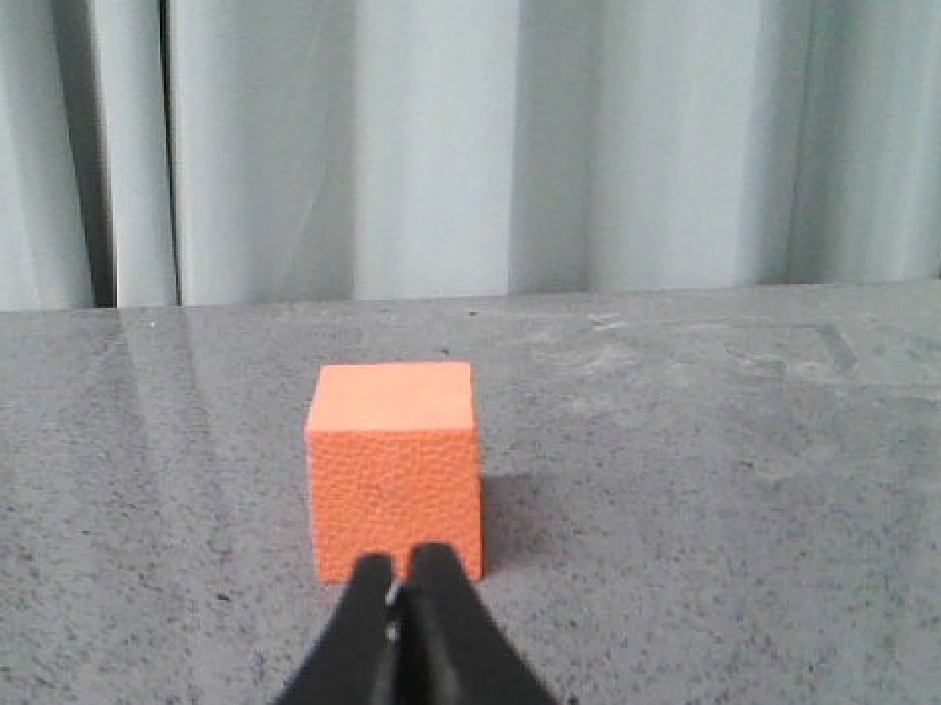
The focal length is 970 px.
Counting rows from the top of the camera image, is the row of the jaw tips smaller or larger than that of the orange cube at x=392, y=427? Larger.
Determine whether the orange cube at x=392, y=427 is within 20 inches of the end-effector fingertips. Yes.
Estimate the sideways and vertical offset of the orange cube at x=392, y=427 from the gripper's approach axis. Left by 0.3 inches, down by 2.6 inches.
